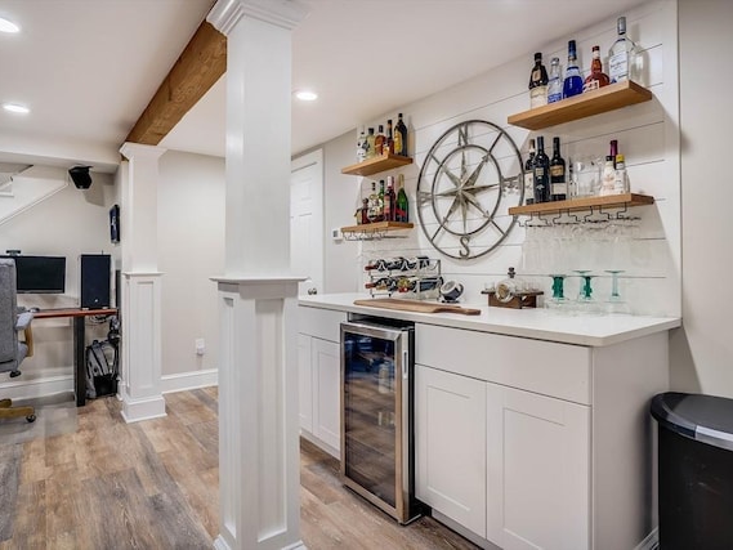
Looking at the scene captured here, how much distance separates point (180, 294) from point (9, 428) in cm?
157

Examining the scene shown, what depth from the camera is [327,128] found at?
136 inches

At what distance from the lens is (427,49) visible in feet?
7.20

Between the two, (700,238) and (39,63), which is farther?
(39,63)

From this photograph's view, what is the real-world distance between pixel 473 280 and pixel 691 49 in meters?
1.41

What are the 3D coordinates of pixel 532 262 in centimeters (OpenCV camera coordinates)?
(85, -7, 225)

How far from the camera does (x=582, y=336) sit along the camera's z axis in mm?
1365

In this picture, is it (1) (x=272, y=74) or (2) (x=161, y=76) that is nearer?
(1) (x=272, y=74)

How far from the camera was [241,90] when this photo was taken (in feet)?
5.16

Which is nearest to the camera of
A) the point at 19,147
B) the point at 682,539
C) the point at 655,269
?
the point at 682,539

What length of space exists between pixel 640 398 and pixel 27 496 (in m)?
2.89

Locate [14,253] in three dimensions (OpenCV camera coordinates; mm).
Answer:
(-3031, -189, 3974)

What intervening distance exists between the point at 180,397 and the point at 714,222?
4053 millimetres

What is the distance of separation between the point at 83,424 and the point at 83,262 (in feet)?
4.82

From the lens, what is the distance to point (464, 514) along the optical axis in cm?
180

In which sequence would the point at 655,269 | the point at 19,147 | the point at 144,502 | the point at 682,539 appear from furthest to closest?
the point at 19,147, the point at 144,502, the point at 655,269, the point at 682,539

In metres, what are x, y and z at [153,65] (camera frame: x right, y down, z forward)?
(-1.11, -1.10, 2.37)

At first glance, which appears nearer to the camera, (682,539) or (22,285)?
(682,539)

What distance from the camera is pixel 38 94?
9.08 ft

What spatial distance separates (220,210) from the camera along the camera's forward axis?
14.8ft

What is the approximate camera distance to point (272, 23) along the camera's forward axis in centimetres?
162

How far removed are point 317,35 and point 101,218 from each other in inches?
133

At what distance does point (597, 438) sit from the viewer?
139cm
